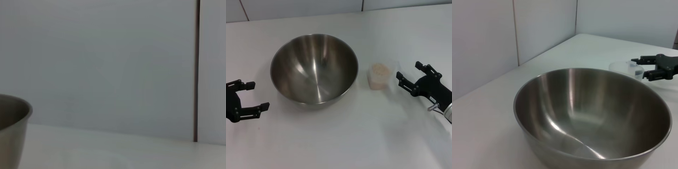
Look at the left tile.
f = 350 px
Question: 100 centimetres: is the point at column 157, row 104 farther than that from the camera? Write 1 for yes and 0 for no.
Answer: 0

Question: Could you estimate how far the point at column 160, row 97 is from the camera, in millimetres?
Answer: around 495 millimetres

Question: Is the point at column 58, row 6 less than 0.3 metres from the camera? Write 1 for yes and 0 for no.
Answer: 0

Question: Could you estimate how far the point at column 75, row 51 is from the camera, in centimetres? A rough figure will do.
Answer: around 53 centimetres

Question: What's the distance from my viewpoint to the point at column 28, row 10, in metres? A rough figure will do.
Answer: around 0.55 metres

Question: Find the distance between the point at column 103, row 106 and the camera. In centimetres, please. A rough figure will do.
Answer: around 53 centimetres

